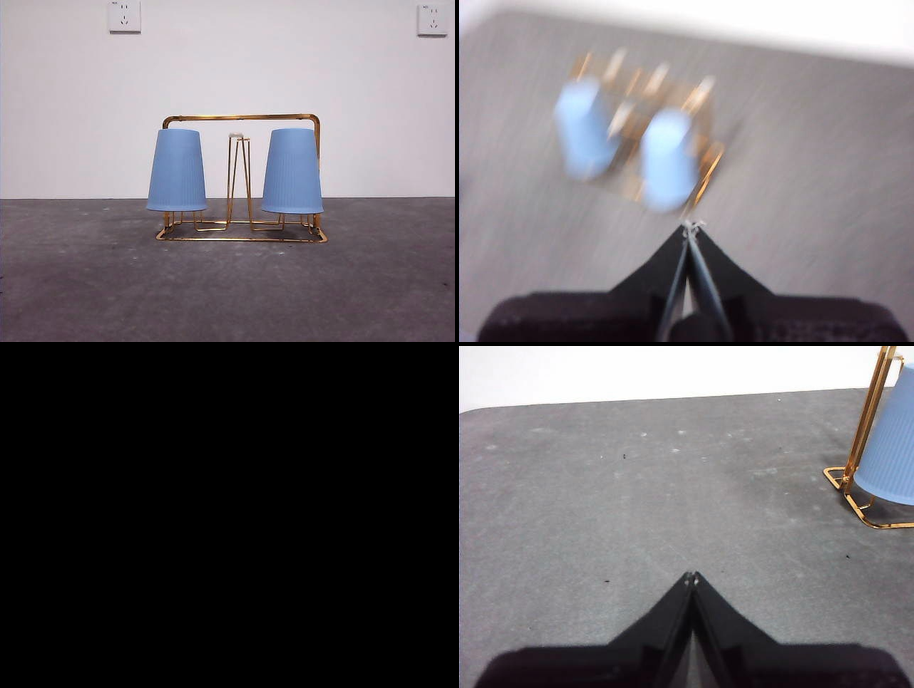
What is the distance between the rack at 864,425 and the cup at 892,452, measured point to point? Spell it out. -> Seven centimetres
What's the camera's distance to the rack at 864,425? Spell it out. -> Thirty-four centimetres
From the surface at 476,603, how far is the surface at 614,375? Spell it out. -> Fifty-three centimetres
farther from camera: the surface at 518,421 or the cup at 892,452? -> The surface at 518,421
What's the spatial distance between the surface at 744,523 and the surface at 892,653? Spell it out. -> Seventeen centimetres
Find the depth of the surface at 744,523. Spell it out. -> Thirty-four centimetres
